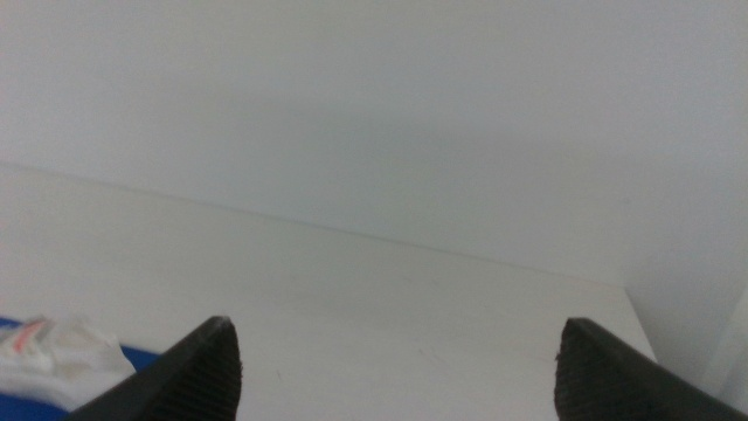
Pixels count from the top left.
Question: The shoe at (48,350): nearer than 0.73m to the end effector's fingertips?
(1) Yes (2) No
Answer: 1

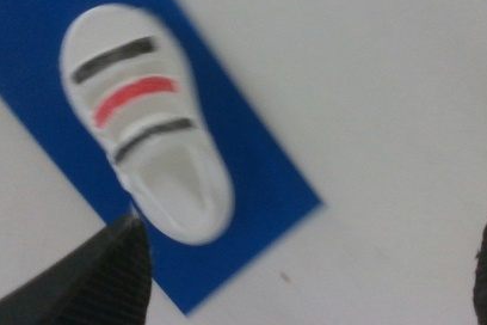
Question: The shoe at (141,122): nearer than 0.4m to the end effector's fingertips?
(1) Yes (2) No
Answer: 1

